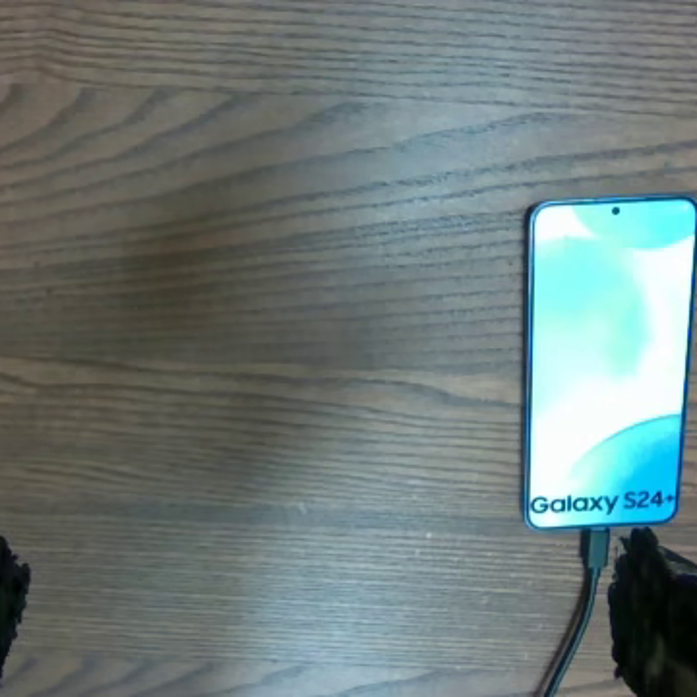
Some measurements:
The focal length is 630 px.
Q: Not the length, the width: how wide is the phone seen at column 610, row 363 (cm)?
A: Somewhere near 7.5 cm.
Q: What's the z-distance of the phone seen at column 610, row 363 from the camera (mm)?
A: Somewhere near 289 mm.
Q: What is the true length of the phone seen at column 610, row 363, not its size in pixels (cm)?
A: 15.5 cm end to end.
